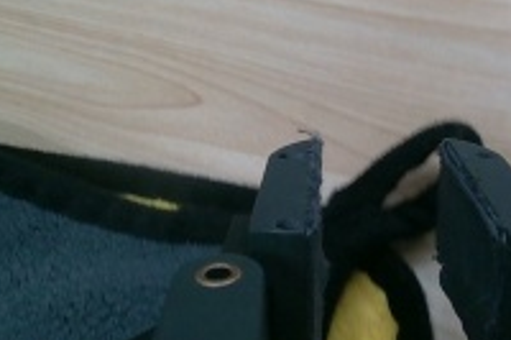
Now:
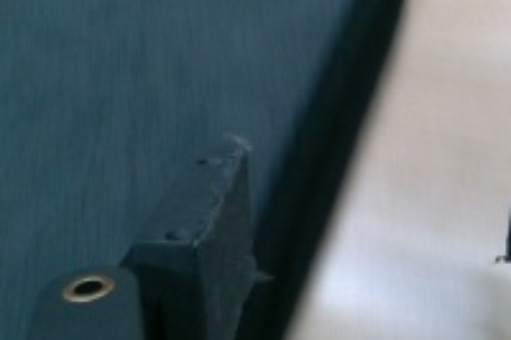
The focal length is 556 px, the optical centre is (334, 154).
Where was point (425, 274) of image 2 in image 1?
out of view
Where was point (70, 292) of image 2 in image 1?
on the gripper
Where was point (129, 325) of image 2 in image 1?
on the gripper
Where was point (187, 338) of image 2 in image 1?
on the gripper
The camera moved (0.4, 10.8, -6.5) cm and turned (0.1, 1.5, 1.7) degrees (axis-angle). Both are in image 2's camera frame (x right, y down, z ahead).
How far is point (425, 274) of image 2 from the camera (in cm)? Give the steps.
Same point in image 1: out of view, so can't triangulate
Depth by eye ≈ 13.3 cm
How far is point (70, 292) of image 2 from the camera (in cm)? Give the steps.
Same point in image 1: it moves with the camera, so can't triangulate
Depth by eye ≈ 6.8 cm
